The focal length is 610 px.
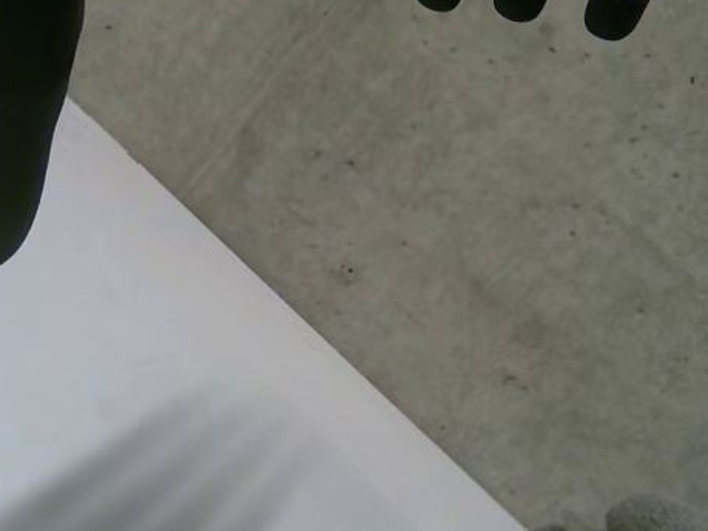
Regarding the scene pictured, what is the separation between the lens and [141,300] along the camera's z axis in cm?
47.2

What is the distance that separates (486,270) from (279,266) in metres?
0.229

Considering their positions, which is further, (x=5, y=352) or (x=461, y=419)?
(x=461, y=419)

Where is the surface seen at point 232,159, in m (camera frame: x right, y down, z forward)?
(-0.142, -0.123, 0.695)

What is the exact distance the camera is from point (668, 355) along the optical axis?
2.008ft

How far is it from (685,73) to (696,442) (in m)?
0.358

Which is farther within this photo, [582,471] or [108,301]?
[582,471]

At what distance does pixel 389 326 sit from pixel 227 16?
0.399 meters

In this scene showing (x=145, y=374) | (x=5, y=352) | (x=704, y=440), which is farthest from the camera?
(x=704, y=440)

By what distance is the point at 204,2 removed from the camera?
68.3 cm

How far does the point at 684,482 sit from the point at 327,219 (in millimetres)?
444

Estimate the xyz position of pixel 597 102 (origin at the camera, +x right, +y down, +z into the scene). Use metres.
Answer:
(0.242, -0.162, 0.601)

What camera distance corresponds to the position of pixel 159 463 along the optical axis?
1.144 ft

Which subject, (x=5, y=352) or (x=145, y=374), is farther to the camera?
(x=145, y=374)

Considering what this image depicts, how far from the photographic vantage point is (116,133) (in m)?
0.726

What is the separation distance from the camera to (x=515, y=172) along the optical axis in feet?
2.053

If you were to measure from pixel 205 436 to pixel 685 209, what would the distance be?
1.602ft

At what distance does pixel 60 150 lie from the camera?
0.585m

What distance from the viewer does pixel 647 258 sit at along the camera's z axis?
607mm

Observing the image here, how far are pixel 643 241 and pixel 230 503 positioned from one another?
18.14 inches

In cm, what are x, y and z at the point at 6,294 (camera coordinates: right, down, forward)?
(-21.3, 1.8, 36.5)

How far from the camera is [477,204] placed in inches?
25.12

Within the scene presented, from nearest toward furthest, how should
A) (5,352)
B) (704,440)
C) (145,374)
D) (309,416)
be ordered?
(5,352)
(145,374)
(309,416)
(704,440)
